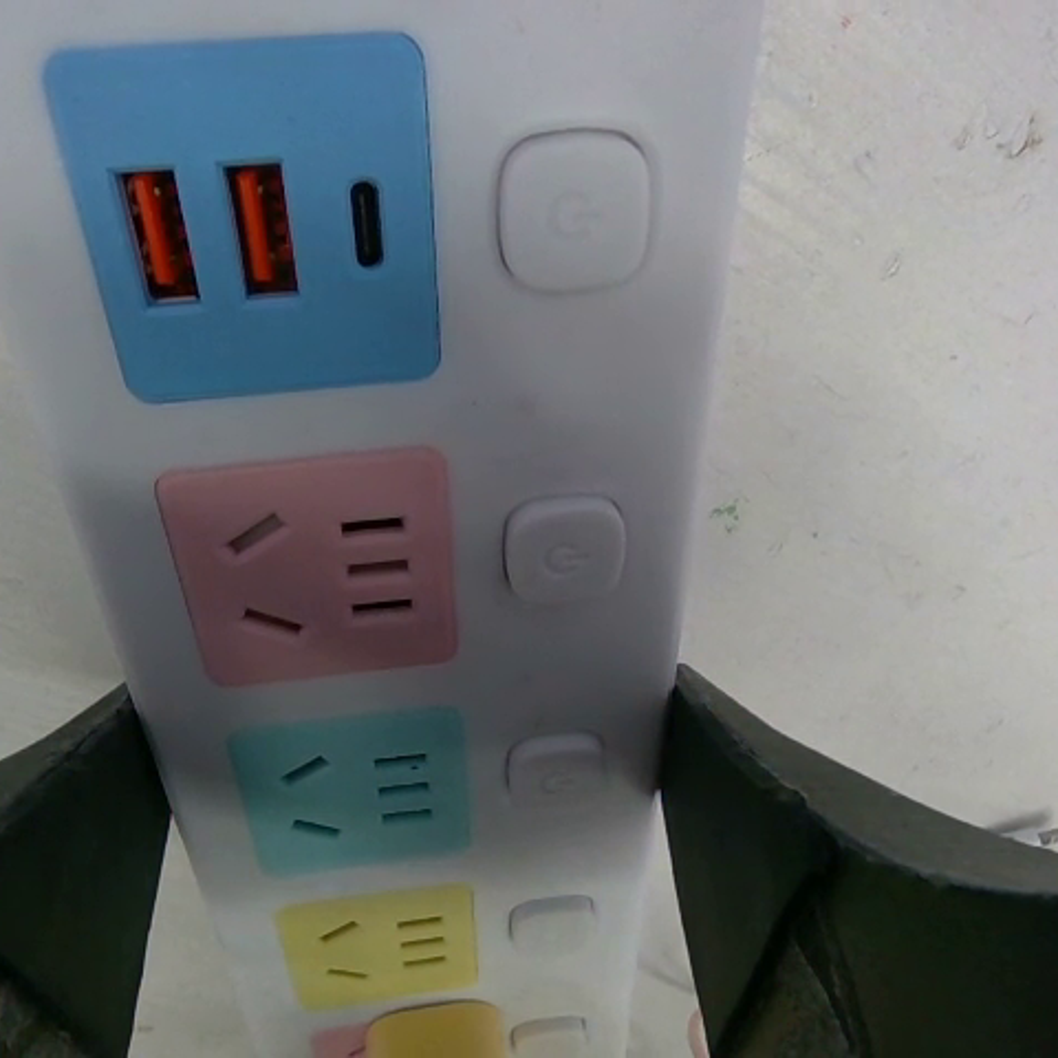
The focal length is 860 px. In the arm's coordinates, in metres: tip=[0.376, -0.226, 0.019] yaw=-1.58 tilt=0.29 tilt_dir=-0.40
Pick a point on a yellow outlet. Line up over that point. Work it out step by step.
Yellow outlet: pixel (384, 946)
Where the gripper would land: (427, 678)
Gap right in the picture ≈ -0.011 m
Gap up in the picture ≈ -0.042 m
Picture right, in the arm's axes = (cos(yaw), sin(yaw)) = (cos(-1.58), sin(-1.58)) = (-0.009, -1.000)
Picture up, in the arm's axes = (-sin(yaw), cos(yaw)) = (1.000, -0.009)
Move = gap right · picture right + gap up · picture up = -0.011 · (-0.009, -1.000) + (-0.042) · (1.000, -0.009) = (-0.042, 0.011) m
Target = tip + move = (0.376, -0.226) + (-0.042, 0.011) = (0.334, -0.215) m
Distance to move = √((-0.042)² + 0.011²) = 0.043 m
Lined up before the move (within 0.02 m)? 0.043 ≥ 0.02, so no
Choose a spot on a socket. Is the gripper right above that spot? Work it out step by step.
Socket: pixel (311, 560)
Where the gripper would land: (427, 678)
Gap right in the picture ≈ -0.016 m
Gap up in the picture ≈ 0.041 m
Picture right, in the arm's axes = (cos(yaw), sin(yaw)) = (cos(-1.58), sin(-1.58)) = (-0.009, -1.000)
Picture up, in the arm's axes = (-sin(yaw), cos(yaw)) = (1.000, -0.009)
Move = gap right · picture right + gap up · picture up = -0.016 · (-0.009, -1.000) + 0.041 · (1.000, -0.009) = (0.041, 0.016) m
Target = tip + move = (0.376, -0.226) + (0.041, 0.016) = (0.417, -0.210) m
Distance to move = √(0.041² + 0.016²) = 0.044 m
Lined up (within 0.02 m)? 0.044 ≥ 0.02, so no
